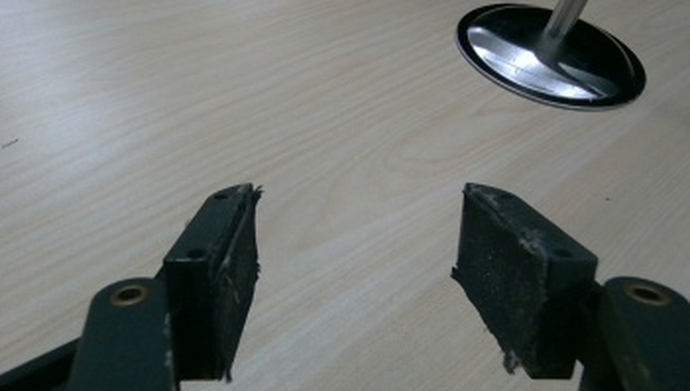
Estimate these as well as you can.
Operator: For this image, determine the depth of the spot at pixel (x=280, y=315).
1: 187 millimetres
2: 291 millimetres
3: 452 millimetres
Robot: 1: 187 millimetres
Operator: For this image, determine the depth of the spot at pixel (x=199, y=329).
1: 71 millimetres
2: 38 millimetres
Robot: 1: 71 millimetres
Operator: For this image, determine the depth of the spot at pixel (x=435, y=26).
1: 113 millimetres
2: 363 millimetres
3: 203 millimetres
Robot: 2: 363 millimetres
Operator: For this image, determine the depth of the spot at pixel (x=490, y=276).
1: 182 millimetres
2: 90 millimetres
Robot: 2: 90 millimetres
